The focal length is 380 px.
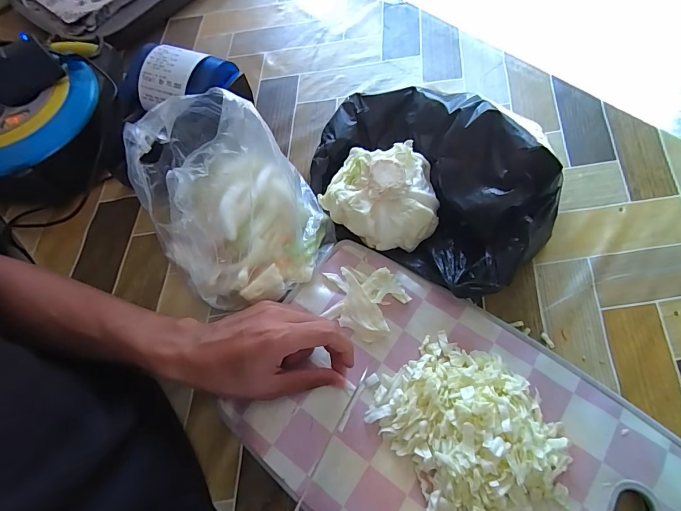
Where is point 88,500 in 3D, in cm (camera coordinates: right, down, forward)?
(-14.8, 14.4, 22.1)

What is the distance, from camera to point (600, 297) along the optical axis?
358 mm

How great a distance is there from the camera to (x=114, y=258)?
1.353 ft

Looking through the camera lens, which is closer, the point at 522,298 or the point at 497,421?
the point at 497,421

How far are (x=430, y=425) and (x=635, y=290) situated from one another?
0.241 m

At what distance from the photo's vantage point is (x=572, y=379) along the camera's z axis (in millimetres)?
319

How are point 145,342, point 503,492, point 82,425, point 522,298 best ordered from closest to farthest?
point 82,425, point 503,492, point 145,342, point 522,298

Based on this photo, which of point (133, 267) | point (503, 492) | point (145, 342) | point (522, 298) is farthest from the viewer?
point (133, 267)

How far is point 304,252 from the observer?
0.375 meters

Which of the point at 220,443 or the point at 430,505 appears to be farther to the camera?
the point at 220,443

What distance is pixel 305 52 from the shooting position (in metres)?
0.531

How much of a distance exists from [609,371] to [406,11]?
0.533 meters

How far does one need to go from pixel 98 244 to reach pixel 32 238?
3.58 inches

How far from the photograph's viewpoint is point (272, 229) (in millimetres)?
372

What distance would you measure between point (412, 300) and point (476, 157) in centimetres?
14.3

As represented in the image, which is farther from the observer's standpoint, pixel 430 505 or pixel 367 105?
pixel 367 105

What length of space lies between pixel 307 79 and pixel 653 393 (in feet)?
1.662

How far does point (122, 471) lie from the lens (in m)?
0.255

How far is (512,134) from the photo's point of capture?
0.321 metres

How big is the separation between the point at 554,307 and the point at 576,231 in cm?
9.2

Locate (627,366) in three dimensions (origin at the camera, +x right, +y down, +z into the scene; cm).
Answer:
(25.3, 9.8, 33.1)

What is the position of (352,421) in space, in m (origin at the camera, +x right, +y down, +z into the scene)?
(0.010, 0.140, 0.318)

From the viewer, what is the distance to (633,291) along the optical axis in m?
0.360
